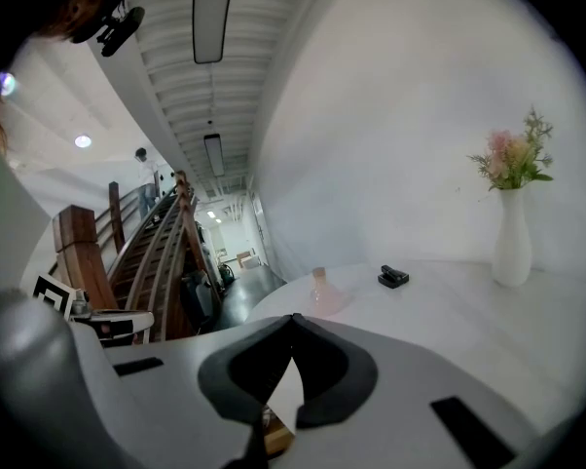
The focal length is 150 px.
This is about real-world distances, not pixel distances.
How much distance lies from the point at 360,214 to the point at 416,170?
1.049 feet

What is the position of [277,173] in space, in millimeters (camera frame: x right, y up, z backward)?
(-160, 656, -1514)

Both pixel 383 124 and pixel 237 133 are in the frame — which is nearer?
pixel 383 124

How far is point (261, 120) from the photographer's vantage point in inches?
62.04

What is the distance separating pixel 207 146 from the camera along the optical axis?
160.3cm

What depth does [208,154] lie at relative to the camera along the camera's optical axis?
1770 millimetres

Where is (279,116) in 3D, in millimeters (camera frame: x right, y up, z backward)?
(-116, 1055, -1129)

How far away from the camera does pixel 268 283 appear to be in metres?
2.80

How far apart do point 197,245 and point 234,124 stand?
189.5 cm

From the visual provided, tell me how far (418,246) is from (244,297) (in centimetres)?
250.9

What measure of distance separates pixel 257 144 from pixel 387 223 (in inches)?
83.17

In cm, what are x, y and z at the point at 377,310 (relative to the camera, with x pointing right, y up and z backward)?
(18.1, -16.1, -26.8)

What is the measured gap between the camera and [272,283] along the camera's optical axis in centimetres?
274.8

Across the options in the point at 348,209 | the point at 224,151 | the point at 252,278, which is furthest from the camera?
the point at 252,278

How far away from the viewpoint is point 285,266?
2.21m

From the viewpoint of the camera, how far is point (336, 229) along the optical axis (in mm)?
873

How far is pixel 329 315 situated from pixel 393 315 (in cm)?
13.7

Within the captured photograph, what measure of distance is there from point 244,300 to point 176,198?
6.383ft

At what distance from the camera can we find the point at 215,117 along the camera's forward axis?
1.52 metres

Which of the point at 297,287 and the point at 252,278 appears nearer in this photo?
the point at 297,287

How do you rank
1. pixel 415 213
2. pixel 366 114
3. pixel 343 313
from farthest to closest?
pixel 366 114
pixel 415 213
pixel 343 313

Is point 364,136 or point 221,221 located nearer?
point 364,136

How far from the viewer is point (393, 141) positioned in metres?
0.42
